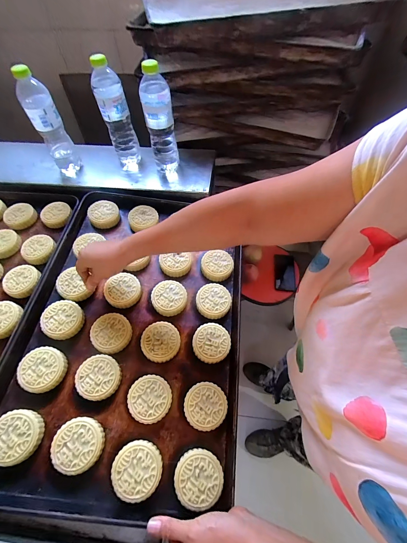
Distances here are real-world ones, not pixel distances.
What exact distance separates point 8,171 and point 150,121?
1.465ft

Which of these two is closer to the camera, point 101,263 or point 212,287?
point 101,263

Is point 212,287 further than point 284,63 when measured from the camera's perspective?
No

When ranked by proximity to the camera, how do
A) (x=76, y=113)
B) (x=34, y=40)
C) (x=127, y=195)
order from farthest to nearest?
(x=76, y=113) → (x=34, y=40) → (x=127, y=195)

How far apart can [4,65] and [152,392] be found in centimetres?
144.0

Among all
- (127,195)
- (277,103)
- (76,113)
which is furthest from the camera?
(76,113)

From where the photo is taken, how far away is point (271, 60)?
2.058 ft

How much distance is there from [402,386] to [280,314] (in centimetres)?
121.9

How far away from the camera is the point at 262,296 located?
96.6 cm

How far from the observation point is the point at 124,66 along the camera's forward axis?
1.08m

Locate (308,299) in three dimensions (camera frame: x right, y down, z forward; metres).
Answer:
(0.149, 0.040, 0.356)

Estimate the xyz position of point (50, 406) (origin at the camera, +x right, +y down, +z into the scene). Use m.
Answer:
(-0.255, 0.225, 0.420)

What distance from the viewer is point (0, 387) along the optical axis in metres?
0.42

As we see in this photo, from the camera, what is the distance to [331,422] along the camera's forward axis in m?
0.26

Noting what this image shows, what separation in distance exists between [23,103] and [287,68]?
0.64 meters

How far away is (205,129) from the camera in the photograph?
80.6cm

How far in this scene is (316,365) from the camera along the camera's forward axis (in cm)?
27.9

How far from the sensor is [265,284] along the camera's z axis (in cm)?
97.7

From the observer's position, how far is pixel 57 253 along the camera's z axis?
1.749 feet

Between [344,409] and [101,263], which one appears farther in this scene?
[101,263]

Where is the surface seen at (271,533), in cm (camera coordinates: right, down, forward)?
(8.3, 32.1, 30.8)

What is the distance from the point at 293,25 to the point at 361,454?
825 millimetres

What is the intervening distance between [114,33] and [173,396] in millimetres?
1264
